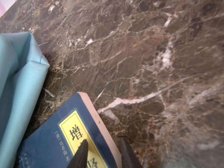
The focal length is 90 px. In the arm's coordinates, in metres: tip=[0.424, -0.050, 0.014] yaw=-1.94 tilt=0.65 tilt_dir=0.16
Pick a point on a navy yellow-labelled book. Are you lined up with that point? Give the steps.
Navy yellow-labelled book: at (42, 145)
Going straight down, the gripper lands at: (103, 136)
Offset right in the image ~ -0.080 m
Offset up in the image ~ -0.020 m
Image right, in the arm's axes = (cos(yaw), sin(yaw)) = (cos(-1.94), sin(-1.94)) = (-0.361, -0.933)
Image up, in the arm's axes = (-sin(yaw), cos(yaw)) = (0.933, -0.361)
Move = offset right * image right + offset up * image up = -0.080 * (-0.361, -0.933) + (-0.020) * (0.933, -0.361) = (0.010, 0.082) m
Goal = tip + move = (0.424, -0.050) + (0.010, 0.082) = (0.434, 0.032) m
Distance to move = sqrt(0.010**2 + 0.082**2) = 0.083 m
Lined up (within 0.02 m)? 0.083 >= 0.02, so no
